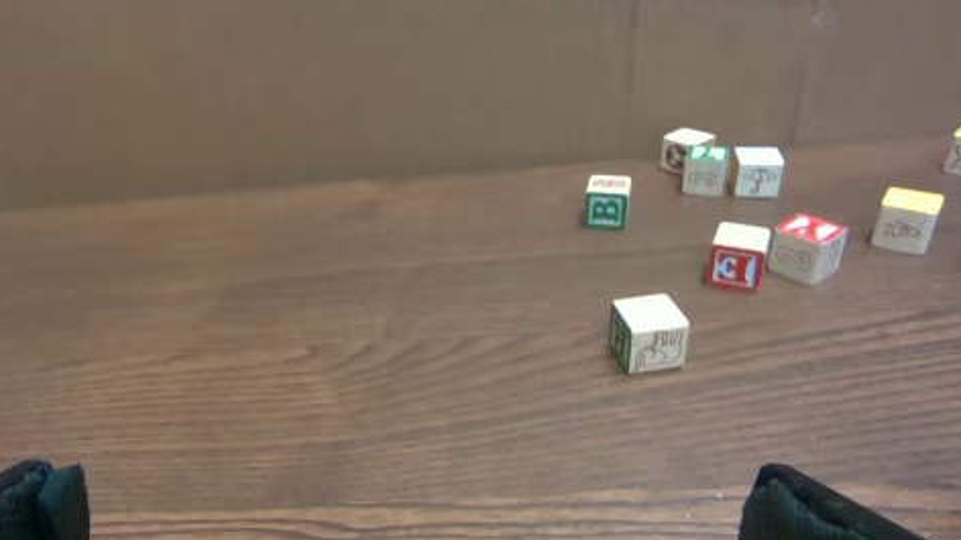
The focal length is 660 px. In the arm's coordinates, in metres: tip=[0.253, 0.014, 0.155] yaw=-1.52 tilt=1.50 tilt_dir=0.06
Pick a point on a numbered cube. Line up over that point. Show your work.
Numbered cube: pixel (809, 237)
Spot straight below the gripper: below the image
Offset right in the image: about 0.240 m
Offset up in the image: about 0.287 m
Image right, in the arm's axes = (cos(yaw), sin(yaw)) = (cos(-1.52), sin(-1.52)) = (0.051, -0.999)
Image up, in the arm's axes = (-sin(yaw), cos(yaw)) = (0.999, 0.051)
Move = offset right * image right + offset up * image up = 0.240 * (0.051, -0.999) + 0.287 * (0.999, 0.051) = (0.299, -0.225) m
Goal = tip + move = (0.253, 0.014) + (0.299, -0.225) = (0.552, -0.211) m
Distance to move = sqrt(0.299^2 + (-0.225)^2) = 0.374 m
Lined up before moving (within 0.02 m)? 0.374 >= 0.02, so no
